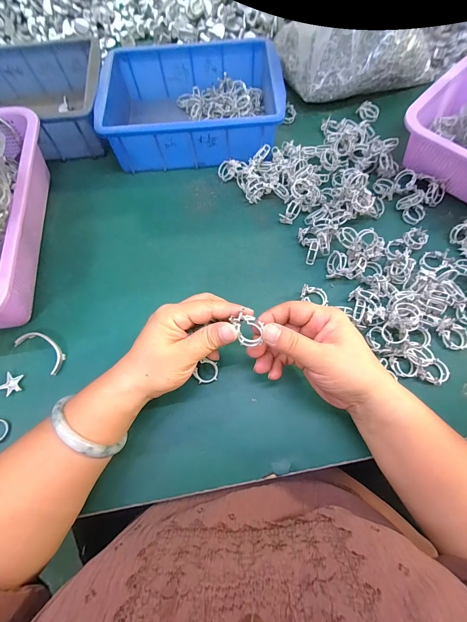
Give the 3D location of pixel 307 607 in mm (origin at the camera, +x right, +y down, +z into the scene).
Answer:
(39, 159, 150)

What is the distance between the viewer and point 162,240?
1.222ft

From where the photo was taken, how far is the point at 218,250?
0.364 m

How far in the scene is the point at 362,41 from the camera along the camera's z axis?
15.37 inches

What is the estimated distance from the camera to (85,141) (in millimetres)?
407

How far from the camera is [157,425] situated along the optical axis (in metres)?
0.287

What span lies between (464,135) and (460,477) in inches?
15.32

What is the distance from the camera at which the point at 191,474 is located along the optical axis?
0.885ft

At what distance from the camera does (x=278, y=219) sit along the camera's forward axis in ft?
1.236

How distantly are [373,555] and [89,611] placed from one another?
16.7 centimetres

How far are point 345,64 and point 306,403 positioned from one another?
1.558 feet

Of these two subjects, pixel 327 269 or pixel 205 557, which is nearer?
pixel 205 557

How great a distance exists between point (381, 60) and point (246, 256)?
34.1cm

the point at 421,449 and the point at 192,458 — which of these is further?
the point at 192,458

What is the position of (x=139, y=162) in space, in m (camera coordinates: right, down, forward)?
(-0.134, -0.212, 0.400)

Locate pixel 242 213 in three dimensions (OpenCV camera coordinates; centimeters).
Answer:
(1.2, -13.3, 38.3)

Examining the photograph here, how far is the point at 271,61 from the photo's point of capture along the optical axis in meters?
0.380

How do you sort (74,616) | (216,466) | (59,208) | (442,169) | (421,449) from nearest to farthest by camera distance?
1. (74,616)
2. (421,449)
3. (216,466)
4. (442,169)
5. (59,208)

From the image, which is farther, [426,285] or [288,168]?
[288,168]

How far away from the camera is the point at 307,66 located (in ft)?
1.331

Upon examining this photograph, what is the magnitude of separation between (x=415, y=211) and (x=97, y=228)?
42.6cm

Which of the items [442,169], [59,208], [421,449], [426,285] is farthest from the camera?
[59,208]

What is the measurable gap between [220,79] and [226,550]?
58.0 centimetres
